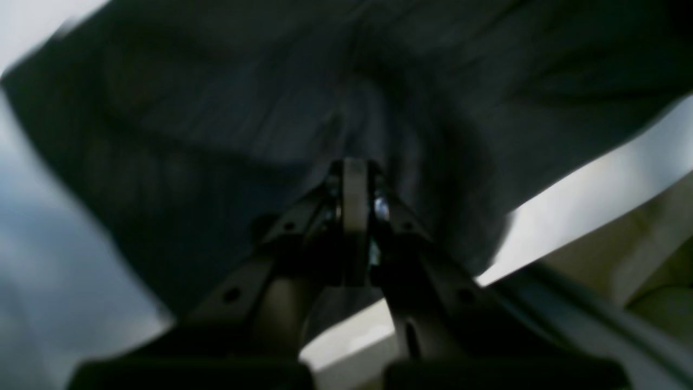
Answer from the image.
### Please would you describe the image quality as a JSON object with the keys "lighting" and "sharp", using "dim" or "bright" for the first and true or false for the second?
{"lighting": "dim", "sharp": false}

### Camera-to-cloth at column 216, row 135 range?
18.1 cm

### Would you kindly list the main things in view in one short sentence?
A dark cloth lies on a pale surface, with a black gripper in front and a blurry brownish area at the lower right.

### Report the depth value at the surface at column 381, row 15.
18.1 cm

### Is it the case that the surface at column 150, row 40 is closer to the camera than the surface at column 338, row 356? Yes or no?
yes

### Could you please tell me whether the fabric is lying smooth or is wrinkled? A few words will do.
Wrinkled and uneven

